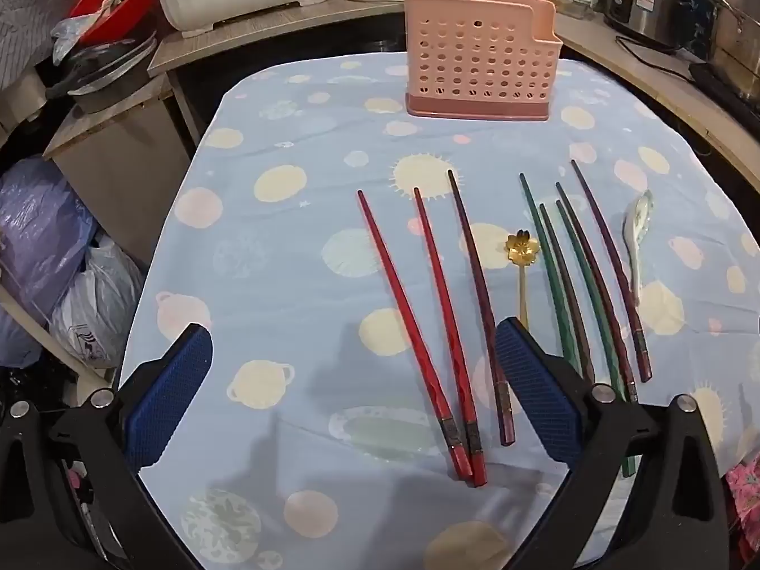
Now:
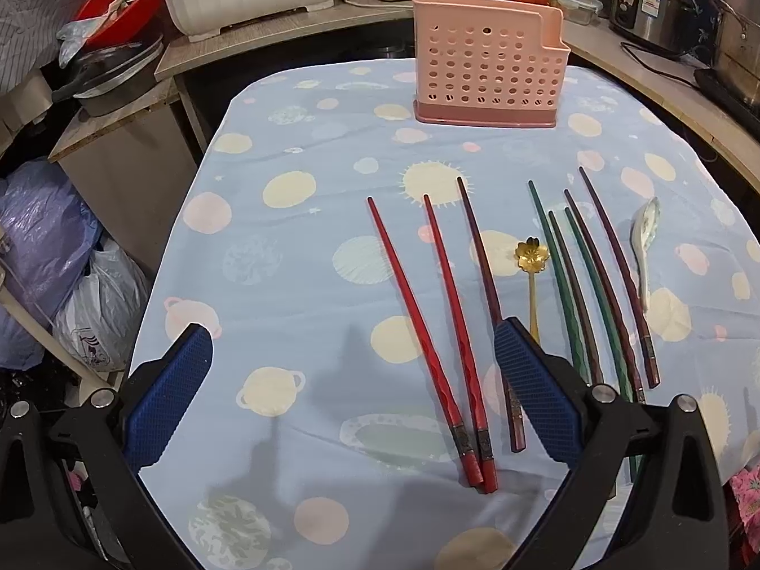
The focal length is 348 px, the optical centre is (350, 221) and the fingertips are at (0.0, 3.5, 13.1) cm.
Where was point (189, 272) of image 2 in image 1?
[181, 266]
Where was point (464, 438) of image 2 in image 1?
[453, 431]
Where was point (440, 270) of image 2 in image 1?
[429, 263]
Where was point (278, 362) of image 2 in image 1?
[268, 356]
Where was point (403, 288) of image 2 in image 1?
[392, 280]
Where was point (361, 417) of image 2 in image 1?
[348, 410]
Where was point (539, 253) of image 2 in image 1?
[530, 246]
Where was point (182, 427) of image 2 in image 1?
[182, 426]
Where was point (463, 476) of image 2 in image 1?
[452, 469]
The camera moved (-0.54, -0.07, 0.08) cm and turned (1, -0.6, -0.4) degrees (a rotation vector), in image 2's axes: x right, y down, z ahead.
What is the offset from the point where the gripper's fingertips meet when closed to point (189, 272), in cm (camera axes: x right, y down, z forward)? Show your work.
Match in image 1: (181, 266)
Lens distortion: too large to triangulate
Depth by eye ≈ 26.3 cm
Right of the camera ≈ -13.3 cm
Down from the camera ≈ 4.2 cm
From the fingertips = (right, down, depth) − fingertips = (-13.3, 4.2, 26.3) − (0.0, 3.5, 13.1) = (-13.3, 0.7, 13.2) cm
If I closed now, would that point be between the fingertips? no
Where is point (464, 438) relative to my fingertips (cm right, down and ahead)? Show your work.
Match in image 1: (453, 431)
Lens distortion: too large to triangulate
Depth by eye ≈ 16.2 cm
Right of the camera ≈ 6.5 cm
Down from the camera ≈ 12.4 cm
From the fingertips = (right, down, depth) − fingertips = (6.5, 12.4, 16.2) − (0.0, 3.5, 13.1) = (6.5, 8.9, 3.1) cm
If I closed now, would that point be between the fingertips? no
